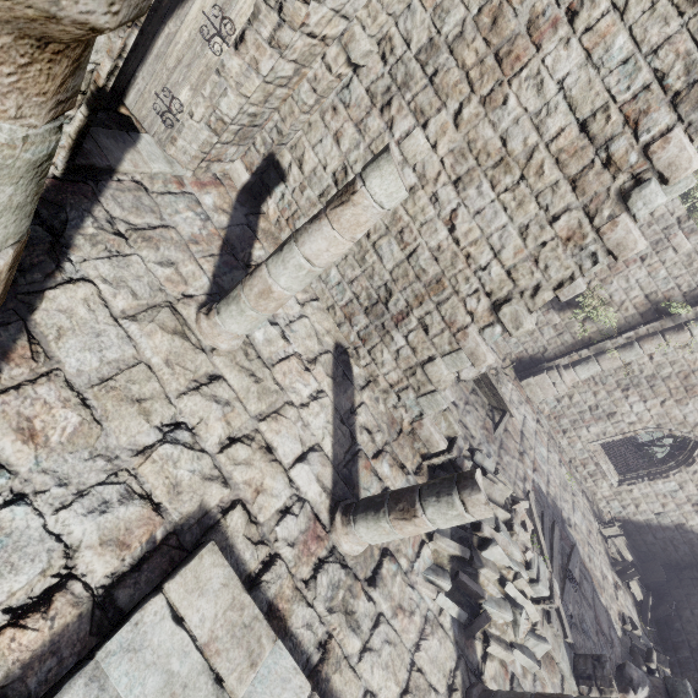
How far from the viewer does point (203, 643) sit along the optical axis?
3.45 m

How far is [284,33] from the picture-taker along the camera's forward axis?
5.15 metres

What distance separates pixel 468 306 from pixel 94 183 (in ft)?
19.3

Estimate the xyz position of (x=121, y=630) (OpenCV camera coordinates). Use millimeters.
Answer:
(-1827, 2254, 3062)

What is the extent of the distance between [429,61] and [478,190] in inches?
78.3

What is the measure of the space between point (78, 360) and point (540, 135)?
6.49 meters

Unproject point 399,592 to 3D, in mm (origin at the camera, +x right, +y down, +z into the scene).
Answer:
(751, 3659, 5939)

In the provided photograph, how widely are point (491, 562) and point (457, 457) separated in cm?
192

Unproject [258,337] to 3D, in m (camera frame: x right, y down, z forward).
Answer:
(-1.44, -0.18, 6.16)

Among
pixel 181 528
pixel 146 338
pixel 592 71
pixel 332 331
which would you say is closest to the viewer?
pixel 181 528

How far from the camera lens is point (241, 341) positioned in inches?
223

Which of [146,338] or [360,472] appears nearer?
[146,338]

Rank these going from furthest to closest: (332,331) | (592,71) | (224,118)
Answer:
1. (332,331)
2. (224,118)
3. (592,71)

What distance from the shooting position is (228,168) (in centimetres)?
726

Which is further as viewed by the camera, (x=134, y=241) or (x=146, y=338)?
(x=134, y=241)

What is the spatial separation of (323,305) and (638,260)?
11.6 meters

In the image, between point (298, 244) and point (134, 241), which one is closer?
point (298, 244)

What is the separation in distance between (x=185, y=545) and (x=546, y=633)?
8.10 metres

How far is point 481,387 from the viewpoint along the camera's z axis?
39.8 feet

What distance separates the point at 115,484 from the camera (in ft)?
12.4

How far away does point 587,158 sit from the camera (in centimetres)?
540

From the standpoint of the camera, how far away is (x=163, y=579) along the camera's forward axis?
11.9 ft

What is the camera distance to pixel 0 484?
3150 mm
